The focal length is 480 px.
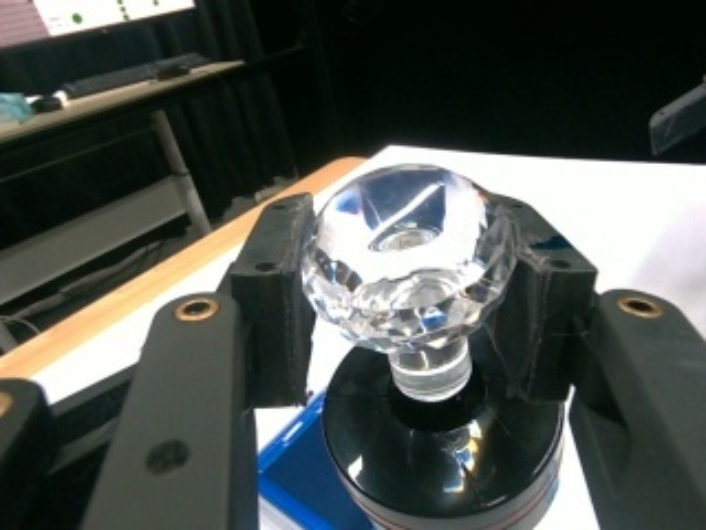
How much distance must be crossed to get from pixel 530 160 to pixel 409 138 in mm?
889

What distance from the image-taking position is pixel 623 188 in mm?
465

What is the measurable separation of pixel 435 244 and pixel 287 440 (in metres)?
0.207

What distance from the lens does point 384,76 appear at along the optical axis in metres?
1.373

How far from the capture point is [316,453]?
9.78 inches

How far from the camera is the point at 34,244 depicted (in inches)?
59.47

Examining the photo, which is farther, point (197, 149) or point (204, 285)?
point (197, 149)

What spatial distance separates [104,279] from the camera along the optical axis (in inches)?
68.81

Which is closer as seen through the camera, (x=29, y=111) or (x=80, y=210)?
(x=29, y=111)

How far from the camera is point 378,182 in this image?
3.63 inches

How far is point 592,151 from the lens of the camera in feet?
3.443

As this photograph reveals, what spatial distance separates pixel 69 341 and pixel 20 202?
1.311 metres

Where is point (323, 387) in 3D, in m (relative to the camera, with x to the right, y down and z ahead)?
(-0.018, 0.073, 0.287)

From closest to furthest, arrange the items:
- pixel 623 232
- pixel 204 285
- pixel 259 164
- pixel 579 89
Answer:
pixel 623 232, pixel 204 285, pixel 579 89, pixel 259 164

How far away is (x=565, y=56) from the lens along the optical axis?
101.3cm

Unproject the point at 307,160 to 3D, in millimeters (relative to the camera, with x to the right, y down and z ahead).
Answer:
(-147, -344, 1572)

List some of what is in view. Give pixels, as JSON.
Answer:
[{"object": "clear faceted crystal knob", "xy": [411, 255]}]

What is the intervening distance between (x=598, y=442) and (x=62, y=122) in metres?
1.206
